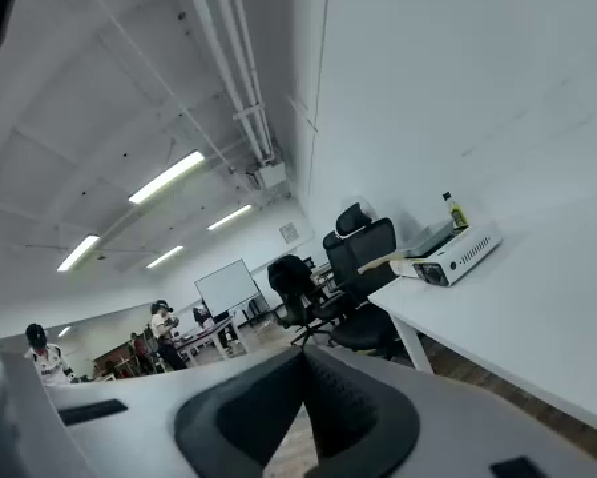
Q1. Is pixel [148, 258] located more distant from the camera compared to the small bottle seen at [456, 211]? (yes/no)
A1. Yes

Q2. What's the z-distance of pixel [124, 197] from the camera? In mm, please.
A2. 3103 millimeters

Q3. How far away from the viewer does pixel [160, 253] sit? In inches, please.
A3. 186.1 inches

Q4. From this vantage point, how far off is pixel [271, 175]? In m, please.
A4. 4.217 meters

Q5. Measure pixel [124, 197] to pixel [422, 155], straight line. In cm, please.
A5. 448.7 centimeters

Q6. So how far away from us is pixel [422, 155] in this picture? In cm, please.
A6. 84.7 centimeters

